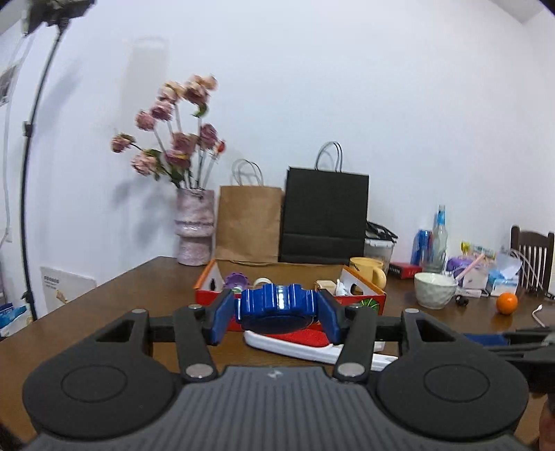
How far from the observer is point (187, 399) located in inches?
1.84

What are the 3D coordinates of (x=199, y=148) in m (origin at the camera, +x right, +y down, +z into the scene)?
(-0.222, -0.237, 0.696)

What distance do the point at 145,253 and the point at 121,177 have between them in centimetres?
31.4

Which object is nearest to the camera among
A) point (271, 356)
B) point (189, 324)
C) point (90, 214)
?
point (189, 324)

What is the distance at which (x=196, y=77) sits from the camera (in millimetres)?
531

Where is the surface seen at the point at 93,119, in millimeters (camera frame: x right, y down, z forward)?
(-787, -480, 834)

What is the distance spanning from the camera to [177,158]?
0.652 metres

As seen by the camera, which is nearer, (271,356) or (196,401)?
(196,401)

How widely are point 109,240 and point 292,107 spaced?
0.871 meters

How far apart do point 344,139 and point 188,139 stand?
521mm

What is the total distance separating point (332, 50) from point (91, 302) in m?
1.095

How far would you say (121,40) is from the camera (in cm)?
78.9

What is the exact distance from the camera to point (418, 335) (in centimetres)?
7.2

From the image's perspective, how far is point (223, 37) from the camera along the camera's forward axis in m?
0.800

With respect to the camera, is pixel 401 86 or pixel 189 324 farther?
pixel 401 86

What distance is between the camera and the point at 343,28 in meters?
0.788

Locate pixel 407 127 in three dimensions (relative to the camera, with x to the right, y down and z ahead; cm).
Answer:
(49.5, -39.2, 83.2)

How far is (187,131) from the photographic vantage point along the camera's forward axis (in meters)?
0.846

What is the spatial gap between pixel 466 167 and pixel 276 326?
43.56 inches

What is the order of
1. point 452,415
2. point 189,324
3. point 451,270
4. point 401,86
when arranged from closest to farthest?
point 452,415 < point 189,324 < point 451,270 < point 401,86

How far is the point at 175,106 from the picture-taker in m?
0.808

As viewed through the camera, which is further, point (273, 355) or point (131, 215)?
point (131, 215)

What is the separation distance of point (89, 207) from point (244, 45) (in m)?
0.905
